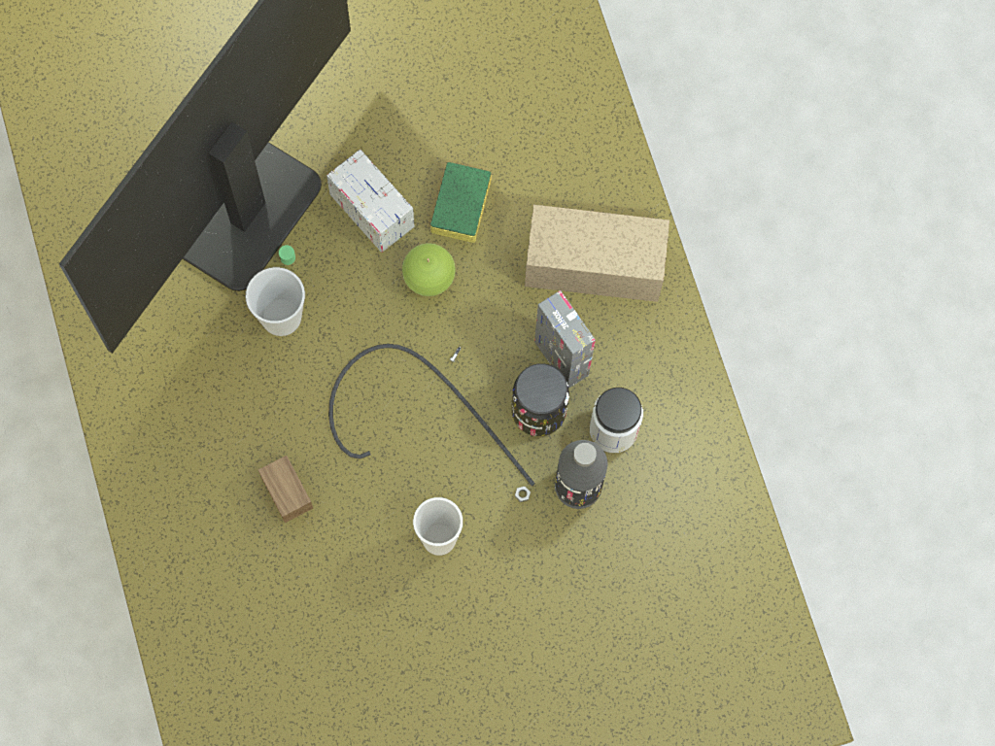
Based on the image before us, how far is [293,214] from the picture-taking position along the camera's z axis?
311.5 centimetres

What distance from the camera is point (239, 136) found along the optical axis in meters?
2.859

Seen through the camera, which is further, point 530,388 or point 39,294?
point 39,294

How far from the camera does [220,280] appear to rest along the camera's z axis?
121.46 inches

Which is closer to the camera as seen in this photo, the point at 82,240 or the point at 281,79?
the point at 82,240

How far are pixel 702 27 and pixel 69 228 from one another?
1.376m

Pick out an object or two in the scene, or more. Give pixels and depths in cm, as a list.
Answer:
- sponge (461, 202): 309.8 cm
- cup (438, 525): 299.1 cm

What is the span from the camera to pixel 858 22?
394.7cm

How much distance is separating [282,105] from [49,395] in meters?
0.952

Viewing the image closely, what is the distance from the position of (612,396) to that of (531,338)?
0.654ft

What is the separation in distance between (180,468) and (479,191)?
0.593 meters

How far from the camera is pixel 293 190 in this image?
10.255 feet

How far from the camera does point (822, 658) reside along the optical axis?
116.06 inches

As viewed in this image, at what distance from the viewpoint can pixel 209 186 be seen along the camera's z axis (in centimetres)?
293.8

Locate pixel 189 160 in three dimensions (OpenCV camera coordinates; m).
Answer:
(-0.409, -0.282, 2.807)

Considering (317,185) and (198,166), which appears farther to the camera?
(317,185)

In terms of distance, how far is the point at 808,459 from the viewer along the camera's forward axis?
3707mm

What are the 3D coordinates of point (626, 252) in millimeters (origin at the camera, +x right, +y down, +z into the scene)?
(184, -172, 3012)
